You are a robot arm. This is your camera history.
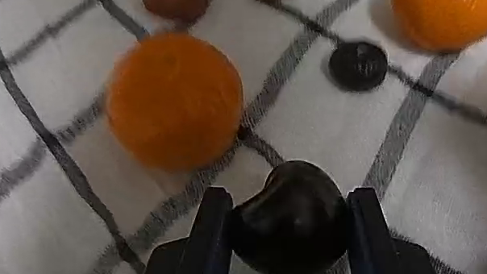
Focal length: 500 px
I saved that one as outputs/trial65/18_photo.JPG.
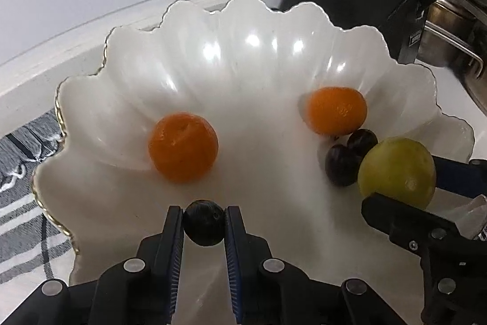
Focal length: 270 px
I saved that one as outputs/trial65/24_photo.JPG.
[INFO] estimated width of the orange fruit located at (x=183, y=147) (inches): 2
